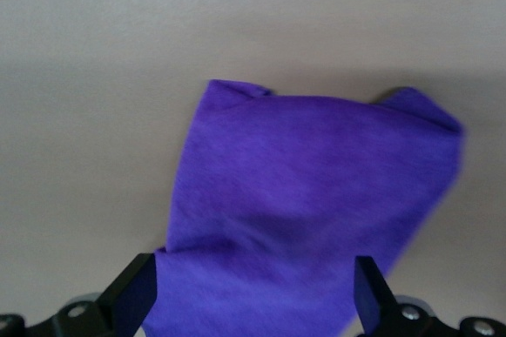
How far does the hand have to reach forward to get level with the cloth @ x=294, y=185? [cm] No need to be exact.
About 3 cm.
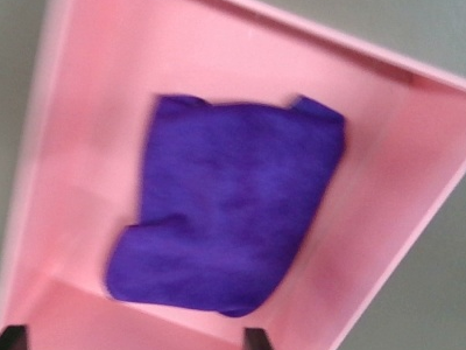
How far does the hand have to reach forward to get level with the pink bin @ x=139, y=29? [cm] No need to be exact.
About 19 cm.
